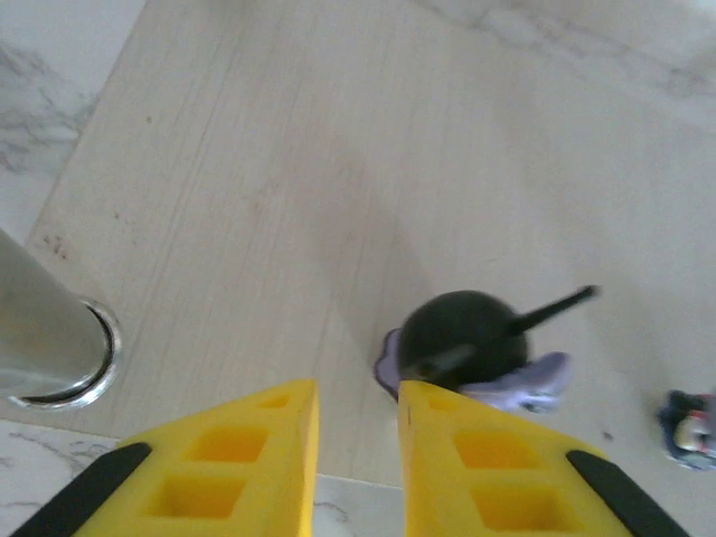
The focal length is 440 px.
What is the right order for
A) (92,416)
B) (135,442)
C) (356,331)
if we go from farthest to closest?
(356,331)
(92,416)
(135,442)

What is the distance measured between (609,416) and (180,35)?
0.213 metres

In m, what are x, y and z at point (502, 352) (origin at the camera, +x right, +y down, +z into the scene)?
(0.034, 0.020, 0.100)

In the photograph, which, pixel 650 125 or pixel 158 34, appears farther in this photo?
pixel 650 125

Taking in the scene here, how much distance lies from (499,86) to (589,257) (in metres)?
0.087

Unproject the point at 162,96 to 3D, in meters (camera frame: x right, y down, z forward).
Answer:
(-0.066, -0.058, 0.149)

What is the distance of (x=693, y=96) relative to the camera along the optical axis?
0.358 m

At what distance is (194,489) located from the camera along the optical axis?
0.192 feet

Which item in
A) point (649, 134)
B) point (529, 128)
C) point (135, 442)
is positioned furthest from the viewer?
point (649, 134)

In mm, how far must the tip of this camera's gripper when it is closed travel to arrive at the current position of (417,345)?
20

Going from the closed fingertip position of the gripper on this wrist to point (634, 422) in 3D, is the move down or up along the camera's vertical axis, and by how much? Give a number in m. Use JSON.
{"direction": "down", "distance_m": 0.030}

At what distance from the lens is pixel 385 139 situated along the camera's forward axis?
0.562 feet

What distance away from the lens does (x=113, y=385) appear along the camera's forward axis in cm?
11.9

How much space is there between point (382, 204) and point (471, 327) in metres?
0.072

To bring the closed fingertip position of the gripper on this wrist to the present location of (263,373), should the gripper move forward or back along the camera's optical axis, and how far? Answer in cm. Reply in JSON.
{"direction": "forward", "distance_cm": 3.6}

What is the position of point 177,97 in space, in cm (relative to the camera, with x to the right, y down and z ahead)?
(-6.2, -5.8, 15.0)

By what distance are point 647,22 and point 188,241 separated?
14.92 inches

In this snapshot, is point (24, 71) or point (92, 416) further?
point (24, 71)

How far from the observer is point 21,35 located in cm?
20.8

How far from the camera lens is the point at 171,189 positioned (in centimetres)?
14.0

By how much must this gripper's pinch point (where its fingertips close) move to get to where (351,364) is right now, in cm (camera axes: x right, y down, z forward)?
(-0.2, 0.2, 4.5)

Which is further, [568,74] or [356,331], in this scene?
[568,74]

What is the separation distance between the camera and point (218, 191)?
14.5cm

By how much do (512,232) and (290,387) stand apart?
12.4 cm

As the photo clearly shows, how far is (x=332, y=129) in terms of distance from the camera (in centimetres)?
16.6

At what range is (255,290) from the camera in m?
0.138

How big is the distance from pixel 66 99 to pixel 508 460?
237 mm
